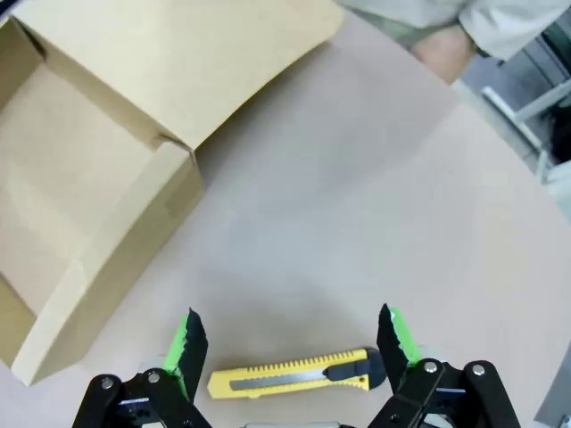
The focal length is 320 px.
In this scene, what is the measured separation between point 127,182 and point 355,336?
9.07 inches

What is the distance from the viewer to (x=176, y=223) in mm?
239

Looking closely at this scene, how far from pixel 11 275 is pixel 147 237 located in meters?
0.168

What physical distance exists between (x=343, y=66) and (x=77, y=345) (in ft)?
1.119

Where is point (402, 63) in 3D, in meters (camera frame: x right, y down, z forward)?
(0.129, -0.174, 0.311)

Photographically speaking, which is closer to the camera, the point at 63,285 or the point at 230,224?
the point at 63,285

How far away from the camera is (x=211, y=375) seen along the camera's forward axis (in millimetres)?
234

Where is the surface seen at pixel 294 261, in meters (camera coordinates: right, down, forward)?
(0.008, 0.032, 0.259)

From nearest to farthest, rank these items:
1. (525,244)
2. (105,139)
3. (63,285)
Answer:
1. (63,285)
2. (105,139)
3. (525,244)

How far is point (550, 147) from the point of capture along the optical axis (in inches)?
55.58

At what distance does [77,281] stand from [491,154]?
396 millimetres

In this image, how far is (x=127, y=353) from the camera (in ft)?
0.744

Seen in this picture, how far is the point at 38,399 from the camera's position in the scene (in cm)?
20.2

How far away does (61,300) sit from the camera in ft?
0.473

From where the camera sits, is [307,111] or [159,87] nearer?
[159,87]

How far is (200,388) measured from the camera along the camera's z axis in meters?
0.231

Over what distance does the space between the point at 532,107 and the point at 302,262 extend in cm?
171.0

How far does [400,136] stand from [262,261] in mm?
176

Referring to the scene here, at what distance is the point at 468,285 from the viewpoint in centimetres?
28.0

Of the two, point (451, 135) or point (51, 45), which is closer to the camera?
point (51, 45)

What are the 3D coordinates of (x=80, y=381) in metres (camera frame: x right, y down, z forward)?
(-0.175, 0.136, 0.215)

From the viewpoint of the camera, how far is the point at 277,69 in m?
0.210

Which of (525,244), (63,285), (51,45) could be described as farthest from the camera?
(525,244)
